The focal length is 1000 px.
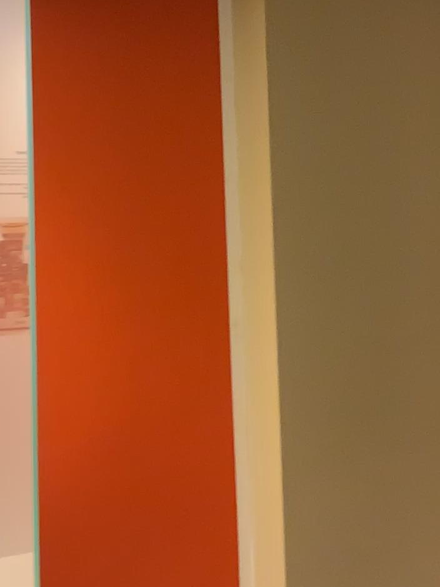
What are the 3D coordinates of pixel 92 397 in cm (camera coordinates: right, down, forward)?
(-24, 19, 194)

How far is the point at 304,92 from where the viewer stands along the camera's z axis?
1982mm

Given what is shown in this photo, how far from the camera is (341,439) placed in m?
2.07

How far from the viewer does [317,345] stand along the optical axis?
6.68 ft

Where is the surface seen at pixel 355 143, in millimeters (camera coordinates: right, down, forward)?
(281, -309, 2057)

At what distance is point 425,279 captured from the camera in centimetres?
215

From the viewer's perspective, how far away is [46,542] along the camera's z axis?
192cm

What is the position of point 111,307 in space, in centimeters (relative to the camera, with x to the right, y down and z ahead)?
(-21, 3, 195)

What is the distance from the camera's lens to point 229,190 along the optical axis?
203 centimetres

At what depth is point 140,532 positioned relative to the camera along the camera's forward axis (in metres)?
2.00

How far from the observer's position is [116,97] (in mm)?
1935

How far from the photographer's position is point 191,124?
79.6 inches
